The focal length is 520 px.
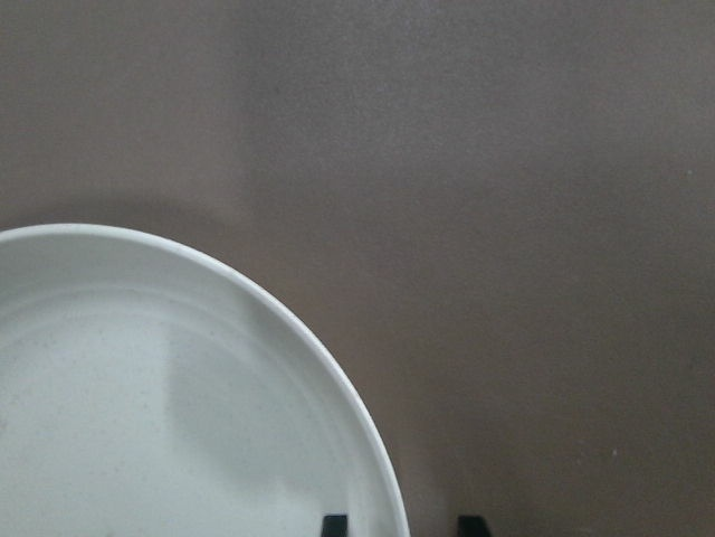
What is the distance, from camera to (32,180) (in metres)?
0.182

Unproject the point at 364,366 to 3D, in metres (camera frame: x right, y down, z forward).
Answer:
(0.002, 0.033, 0.171)

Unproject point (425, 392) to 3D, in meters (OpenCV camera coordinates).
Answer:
(0.022, 0.041, 0.169)

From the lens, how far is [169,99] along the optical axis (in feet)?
0.585

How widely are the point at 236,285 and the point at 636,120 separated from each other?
0.451 ft

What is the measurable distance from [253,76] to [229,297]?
0.076m

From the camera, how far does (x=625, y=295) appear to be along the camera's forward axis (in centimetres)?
16.4

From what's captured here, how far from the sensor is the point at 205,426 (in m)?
0.170

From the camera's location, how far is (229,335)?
16.7 cm

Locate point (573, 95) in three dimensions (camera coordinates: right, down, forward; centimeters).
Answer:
(7.0, -5.5, 16.6)

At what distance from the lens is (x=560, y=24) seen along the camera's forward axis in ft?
0.548

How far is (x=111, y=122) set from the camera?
180 mm

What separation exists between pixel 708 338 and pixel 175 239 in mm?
177

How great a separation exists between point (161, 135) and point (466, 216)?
0.354 ft

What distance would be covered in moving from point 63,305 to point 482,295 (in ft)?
0.449

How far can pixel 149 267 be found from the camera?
163 mm

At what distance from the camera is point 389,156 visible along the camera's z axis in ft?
0.562
